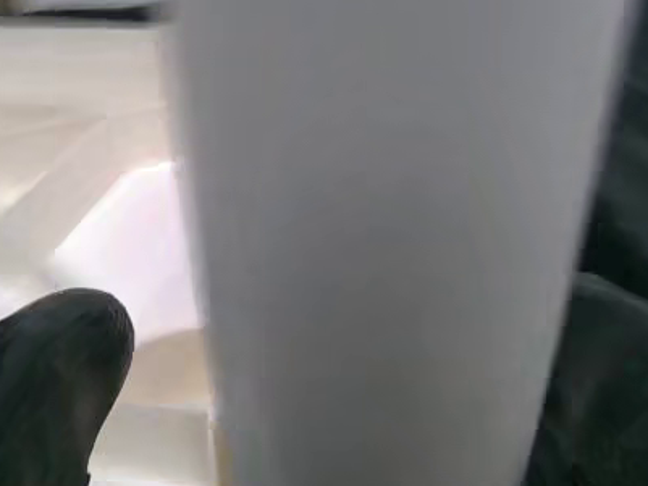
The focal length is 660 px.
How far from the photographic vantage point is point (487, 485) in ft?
0.234

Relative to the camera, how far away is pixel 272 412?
6.7 centimetres

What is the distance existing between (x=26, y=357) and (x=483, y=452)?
0.050 metres

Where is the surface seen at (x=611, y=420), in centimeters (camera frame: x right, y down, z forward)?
(3.0, 1.9, 7.3)

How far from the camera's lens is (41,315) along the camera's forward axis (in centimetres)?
7.9

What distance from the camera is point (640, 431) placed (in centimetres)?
7.0

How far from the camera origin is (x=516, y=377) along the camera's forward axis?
69 mm

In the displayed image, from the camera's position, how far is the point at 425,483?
0.220 ft

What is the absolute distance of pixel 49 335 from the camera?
2.93 inches

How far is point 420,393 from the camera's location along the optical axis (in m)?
0.063

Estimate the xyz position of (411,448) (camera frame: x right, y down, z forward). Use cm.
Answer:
(0.8, 2.0, 6.6)

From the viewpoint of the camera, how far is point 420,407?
6.4 centimetres

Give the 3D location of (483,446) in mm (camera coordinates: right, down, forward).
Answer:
(16, 21, 69)
